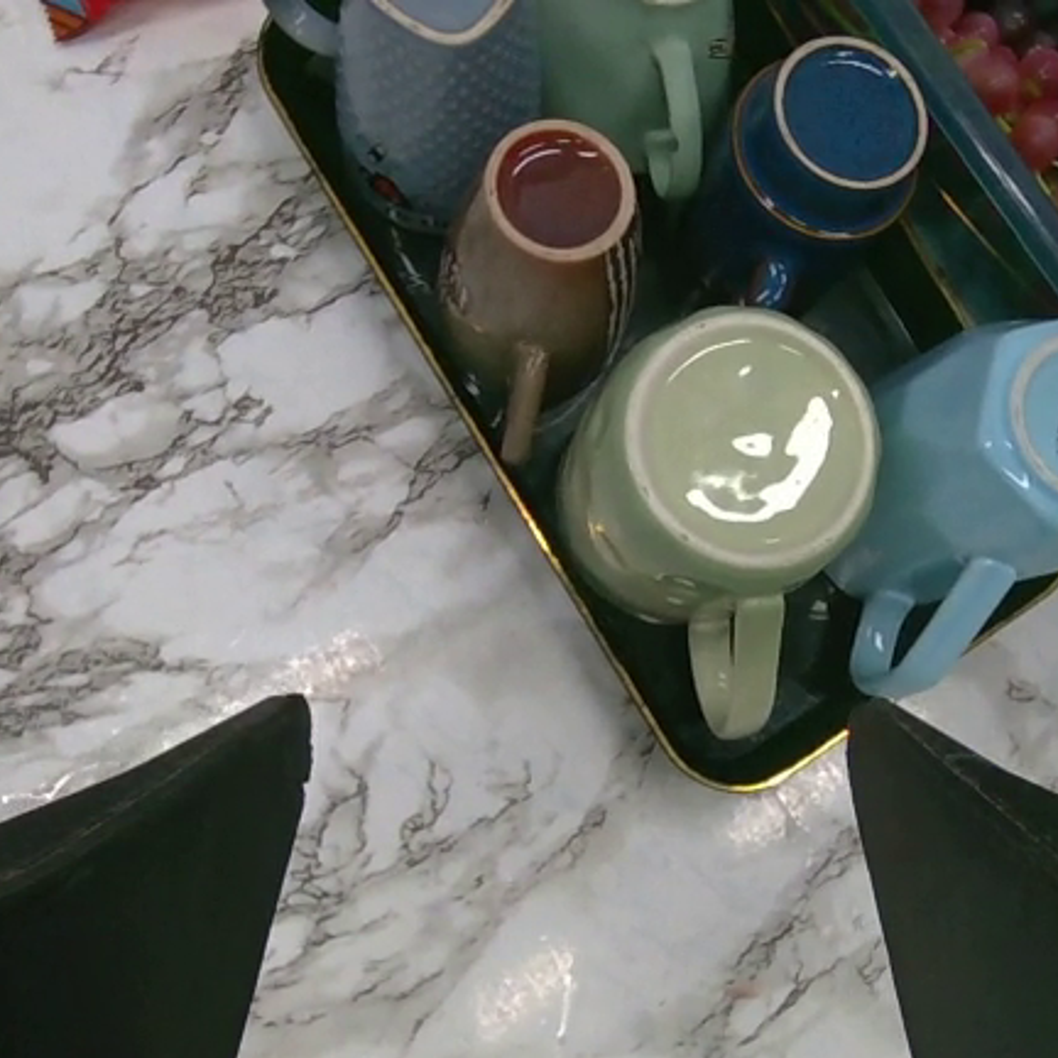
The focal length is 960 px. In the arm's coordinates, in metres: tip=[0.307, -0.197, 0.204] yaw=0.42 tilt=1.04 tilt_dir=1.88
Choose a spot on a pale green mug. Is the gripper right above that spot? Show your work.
Pale green mug: at (726, 446)
Spot straight below the gripper: (492, 736)
Error right in the picture ≈ 0.055 m
Error up in the picture ≈ 0.076 m
Picture right, in the arm's axes = (cos(yaw), sin(yaw)) = (cos(0.42), sin(0.42)) = (0.913, 0.408)
Picture up, in the arm's axes = (-sin(yaw), cos(yaw)) = (-0.408, 0.913)
Move = error right · picture right + error up · picture up = 0.055 · (0.913, 0.408) + 0.076 · (-0.408, 0.913) = (0.019, 0.092) m
New position = tip + move = (0.307, -0.197) + (0.019, 0.092) = (0.326, -0.105) m
Length of the move = √(0.019² + 0.092²) = 0.094 m
Lined up (within 0.02 m)? 0.094 ≥ 0.02, so no
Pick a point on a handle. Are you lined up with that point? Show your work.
Handle: at (733, 637)
Spot straight below the gripper: (492, 736)
Error right in the picture ≈ 0.069 m
Error up in the picture ≈ 0.029 m
Picture right, in the arm's axes = (cos(yaw), sin(yaw)) = (cos(0.42), sin(0.42)) = (0.913, 0.408)
Picture up, in the arm's axes = (-sin(yaw), cos(yaw)) = (-0.408, 0.913)
Move = error right · picture right + error up · picture up = 0.069 · (0.913, 0.408) + 0.029 · (-0.408, 0.913) = (0.051, 0.055) m
New position = tip + move = (0.307, -0.197) + (0.051, 0.055) = (0.358, -0.142) m
Length of the move = √(0.051² + 0.055²) = 0.075 m
Lined up (within 0.02 m)? 0.075 ≥ 0.02, so no
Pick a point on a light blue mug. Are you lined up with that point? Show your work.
Light blue mug: at (1027, 434)
Spot straight below the gripper: (492, 736)
Error right in the picture ≈ 0.131 m
Error up in the picture ≈ 0.077 m
Picture right, in the arm's axes = (cos(yaw), sin(yaw)) = (cos(0.42), sin(0.42)) = (0.913, 0.408)
Picture up, in the arm's axes = (-sin(yaw), cos(yaw)) = (-0.408, 0.913)
Move = error right · picture right + error up · picture up = 0.131 · (0.913, 0.408) + 0.077 · (-0.408, 0.913) = (0.088, 0.124) m
New position = tip + move = (0.307, -0.197) + (0.088, 0.124) = (0.395, -0.073) m
Length of the move = √(0.088² + 0.124²) = 0.152 m
Lined up (within 0.02 m)? 0.152 ≥ 0.02, so no
